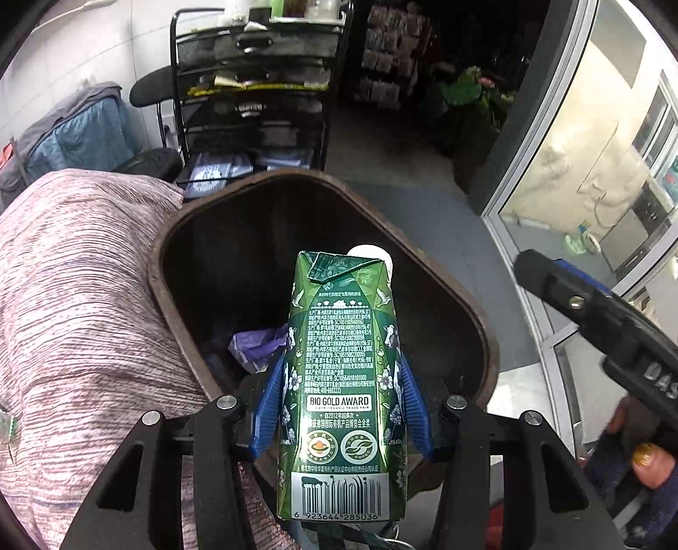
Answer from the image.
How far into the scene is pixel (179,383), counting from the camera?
approximately 140 mm
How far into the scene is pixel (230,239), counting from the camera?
approximately 278 mm
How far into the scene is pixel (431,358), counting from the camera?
approximately 269 mm
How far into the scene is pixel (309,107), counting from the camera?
approximately 496 mm
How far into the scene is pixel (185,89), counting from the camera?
approximately 395 mm
